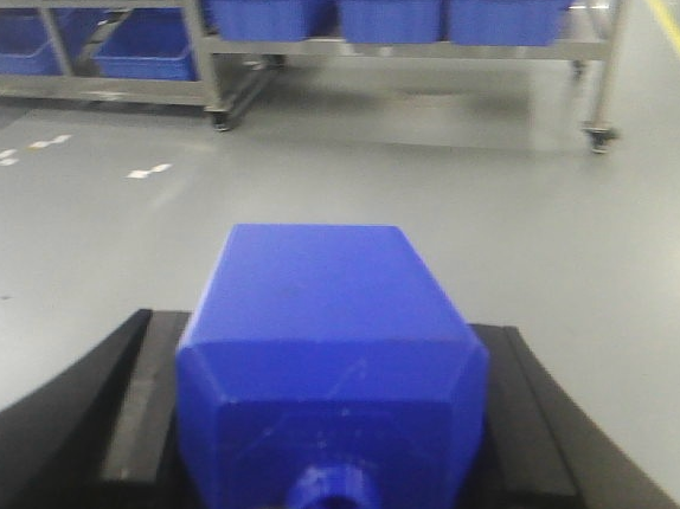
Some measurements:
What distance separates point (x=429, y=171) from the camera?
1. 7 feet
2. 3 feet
1. 7 feet
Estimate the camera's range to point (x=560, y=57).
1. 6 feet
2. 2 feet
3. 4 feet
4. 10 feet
1. 6 feet
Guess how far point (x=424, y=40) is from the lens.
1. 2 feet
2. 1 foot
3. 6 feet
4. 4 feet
3. 6 feet
